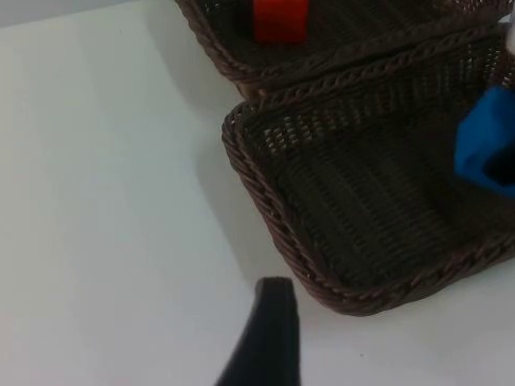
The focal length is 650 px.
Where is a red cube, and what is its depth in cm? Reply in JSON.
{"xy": [281, 4], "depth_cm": 58.5}
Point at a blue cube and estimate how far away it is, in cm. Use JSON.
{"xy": [495, 151], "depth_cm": 44.5}
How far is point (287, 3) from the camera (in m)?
0.584
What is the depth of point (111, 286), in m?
0.476
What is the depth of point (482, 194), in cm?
51.1
